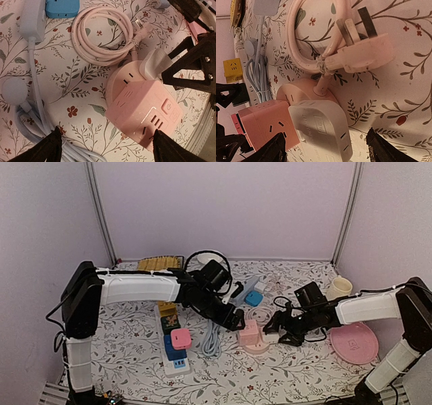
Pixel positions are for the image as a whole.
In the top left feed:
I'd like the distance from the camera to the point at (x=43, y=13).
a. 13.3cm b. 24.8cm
a
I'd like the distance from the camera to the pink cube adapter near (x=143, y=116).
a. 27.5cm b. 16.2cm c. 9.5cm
c
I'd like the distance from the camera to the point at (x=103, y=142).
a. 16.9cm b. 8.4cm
a
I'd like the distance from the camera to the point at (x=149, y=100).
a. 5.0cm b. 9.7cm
b
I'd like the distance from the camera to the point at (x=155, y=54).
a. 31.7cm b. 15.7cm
b
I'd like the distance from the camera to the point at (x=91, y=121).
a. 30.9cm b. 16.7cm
b
